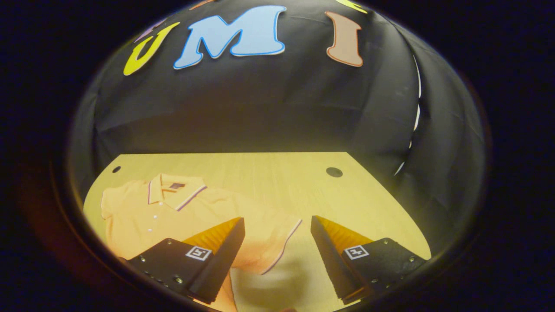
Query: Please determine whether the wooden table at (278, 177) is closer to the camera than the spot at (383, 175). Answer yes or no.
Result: yes
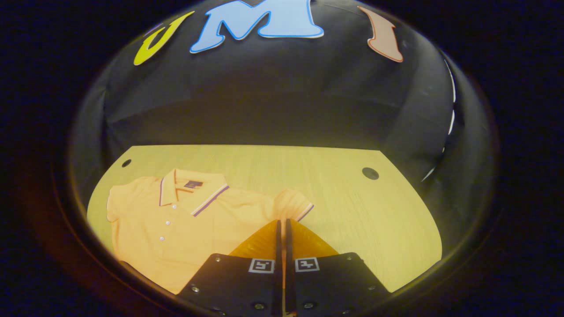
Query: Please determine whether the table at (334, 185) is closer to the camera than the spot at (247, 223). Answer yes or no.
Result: no
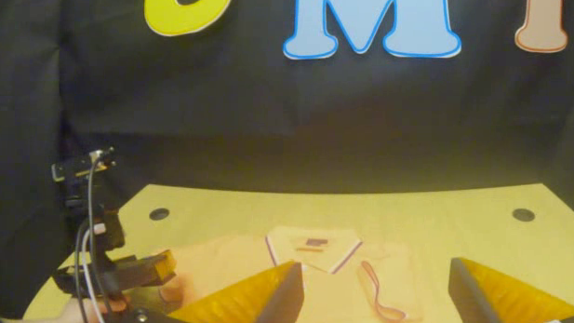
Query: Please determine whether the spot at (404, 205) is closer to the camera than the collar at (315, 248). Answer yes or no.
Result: no
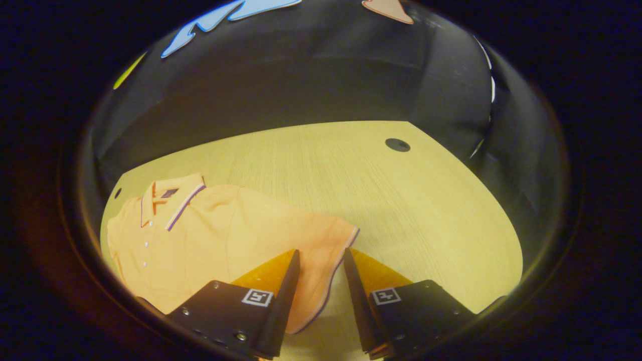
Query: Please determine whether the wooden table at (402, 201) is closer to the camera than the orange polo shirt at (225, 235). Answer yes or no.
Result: no
